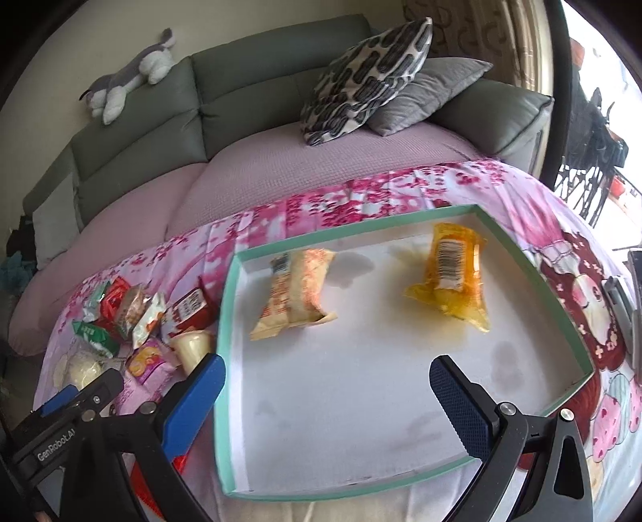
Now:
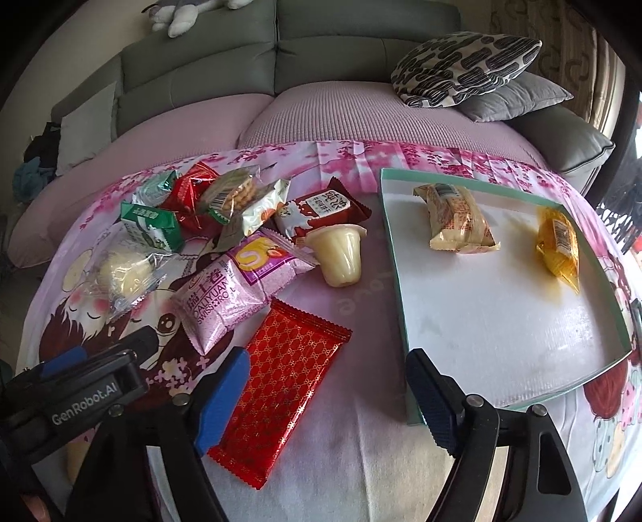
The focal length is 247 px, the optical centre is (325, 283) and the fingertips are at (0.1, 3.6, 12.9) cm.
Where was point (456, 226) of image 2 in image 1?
[273, 311]
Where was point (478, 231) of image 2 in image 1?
[298, 309]
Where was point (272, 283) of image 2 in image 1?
[153, 383]
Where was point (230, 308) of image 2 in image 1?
[131, 404]
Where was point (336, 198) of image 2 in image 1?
[196, 299]
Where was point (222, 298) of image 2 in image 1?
[126, 397]
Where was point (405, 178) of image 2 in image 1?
[259, 255]
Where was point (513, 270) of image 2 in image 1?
[383, 324]
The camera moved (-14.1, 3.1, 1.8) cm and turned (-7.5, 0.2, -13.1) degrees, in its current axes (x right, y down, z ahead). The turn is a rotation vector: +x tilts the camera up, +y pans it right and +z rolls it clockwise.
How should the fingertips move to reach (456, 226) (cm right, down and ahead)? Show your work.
In image 1: (273, 311)
Lens distortion: too large to triangulate
Depth by eye ≈ 16.6 cm
Right of the camera ≈ 9.9 cm
Down from the camera ≈ -4.4 cm
Offset = (right, down, depth) - fingertips = (9.9, -4.4, 16.6) - (0.1, 3.6, 12.9) = (9.8, -8.0, 3.7) cm
Between the fingers? no
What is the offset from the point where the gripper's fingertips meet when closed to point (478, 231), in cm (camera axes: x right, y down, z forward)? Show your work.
In image 1: (298, 309)
Lens distortion: too large to triangulate
Depth by eye ≈ 16.4 cm
Right of the camera ≈ 11.9 cm
Down from the camera ≈ -4.1 cm
Offset = (right, down, depth) - fingertips = (11.9, -4.1, 16.4) - (0.1, 3.6, 12.9) = (11.8, -7.7, 3.5) cm
Between the fingers? no
